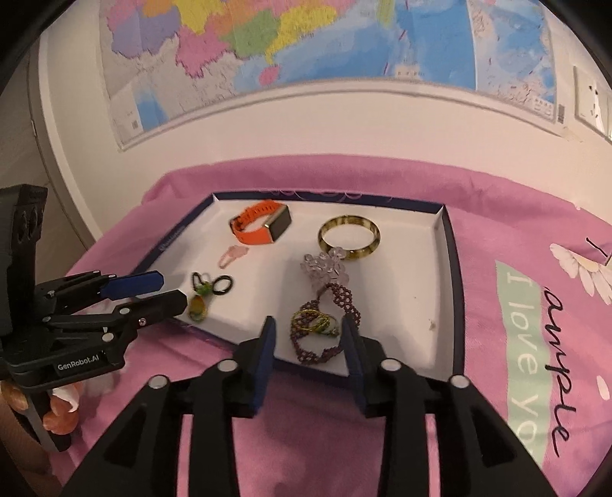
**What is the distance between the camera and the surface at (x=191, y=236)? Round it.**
about 0.27 meters

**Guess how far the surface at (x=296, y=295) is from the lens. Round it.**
about 0.19 meters

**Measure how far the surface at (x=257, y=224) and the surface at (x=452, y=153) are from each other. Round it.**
about 0.27 meters

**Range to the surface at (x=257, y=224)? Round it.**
about 0.27 meters

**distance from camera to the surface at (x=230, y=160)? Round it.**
about 0.37 meters

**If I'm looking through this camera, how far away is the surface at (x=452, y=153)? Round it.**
about 0.24 meters

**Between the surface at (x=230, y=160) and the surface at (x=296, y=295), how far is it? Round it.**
about 0.30 meters

